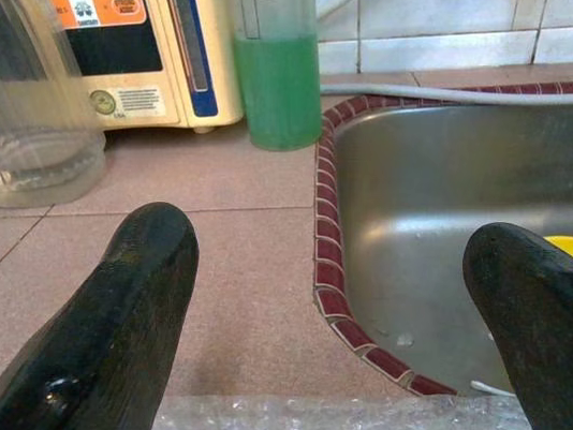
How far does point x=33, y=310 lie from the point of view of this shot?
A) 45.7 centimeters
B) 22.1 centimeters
B
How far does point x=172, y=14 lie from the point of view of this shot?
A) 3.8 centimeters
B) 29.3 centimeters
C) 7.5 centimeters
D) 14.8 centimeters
B
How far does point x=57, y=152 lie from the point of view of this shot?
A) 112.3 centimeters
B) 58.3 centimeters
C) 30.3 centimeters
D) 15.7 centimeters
C
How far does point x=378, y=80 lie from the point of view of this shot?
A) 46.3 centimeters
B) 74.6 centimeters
A
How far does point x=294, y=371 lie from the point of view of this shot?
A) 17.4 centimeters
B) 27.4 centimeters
A
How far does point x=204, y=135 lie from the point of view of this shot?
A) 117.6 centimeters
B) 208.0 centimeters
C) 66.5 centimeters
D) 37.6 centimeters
D
